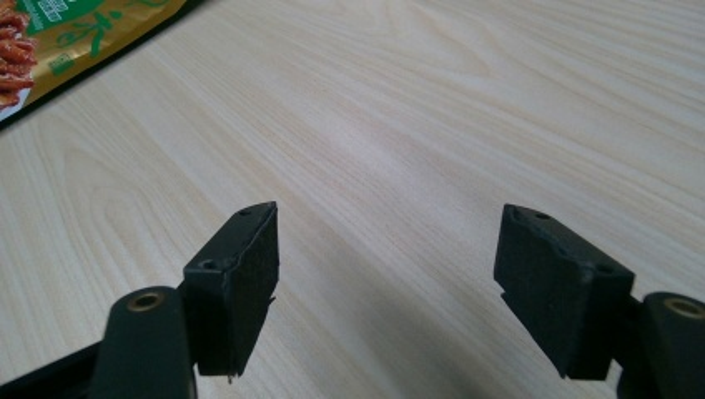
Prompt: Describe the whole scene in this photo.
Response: A black two-jaw gripper is held open over a light wood-grain surface. In one corner, part of a shiny gold and green package with a picture of reddish-brown food on it is visible. The rest of the surface is bare.

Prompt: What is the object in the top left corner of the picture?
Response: It is a food packet, only partly in view.

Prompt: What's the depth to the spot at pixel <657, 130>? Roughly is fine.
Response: Around 14 cm

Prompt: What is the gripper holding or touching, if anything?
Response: Nothing; its jaws are empty.

